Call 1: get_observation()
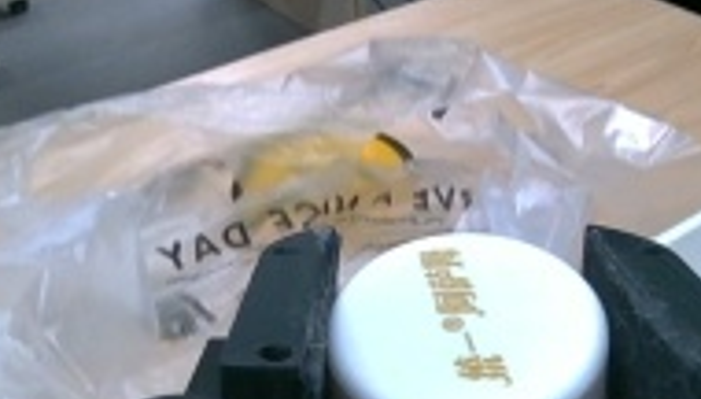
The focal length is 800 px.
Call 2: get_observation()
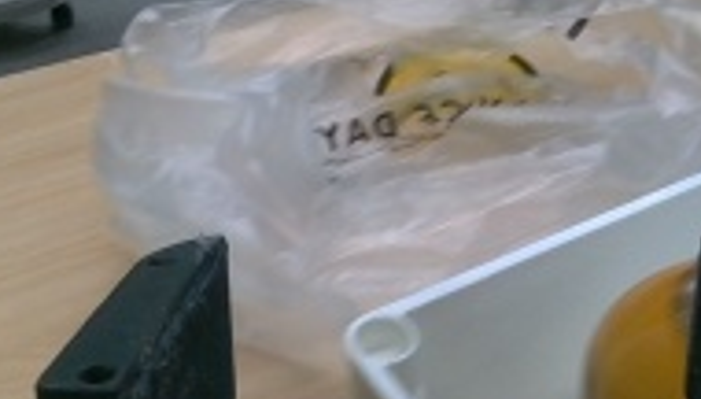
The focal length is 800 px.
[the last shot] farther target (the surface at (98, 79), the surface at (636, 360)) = surface at (98, 79)
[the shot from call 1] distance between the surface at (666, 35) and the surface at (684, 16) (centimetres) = 3.5
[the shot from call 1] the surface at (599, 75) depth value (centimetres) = 53.6
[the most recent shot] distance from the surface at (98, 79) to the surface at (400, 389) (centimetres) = 36.1
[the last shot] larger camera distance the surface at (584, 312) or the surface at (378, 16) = surface at (378, 16)
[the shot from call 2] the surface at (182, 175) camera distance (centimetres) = 26.9
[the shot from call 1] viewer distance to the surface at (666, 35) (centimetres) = 58.1
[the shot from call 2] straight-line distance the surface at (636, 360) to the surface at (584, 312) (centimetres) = 14.1
